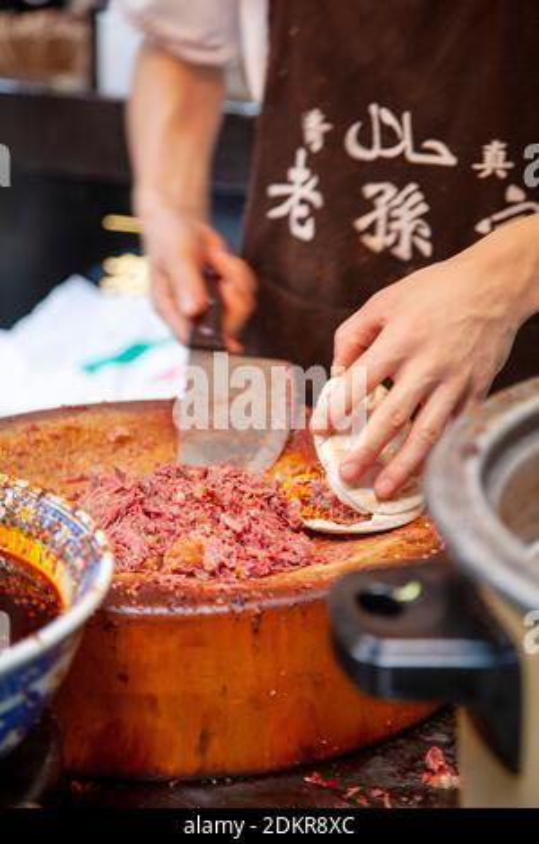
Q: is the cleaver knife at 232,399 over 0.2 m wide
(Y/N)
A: N
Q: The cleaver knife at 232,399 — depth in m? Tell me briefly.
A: Close to 1.64 m.
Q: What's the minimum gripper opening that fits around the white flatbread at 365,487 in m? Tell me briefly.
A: 0.12 m wide.
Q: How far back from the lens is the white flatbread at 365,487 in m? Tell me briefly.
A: Close to 1.44 m.
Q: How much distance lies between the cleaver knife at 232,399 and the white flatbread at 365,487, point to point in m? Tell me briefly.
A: approx 0.23 m
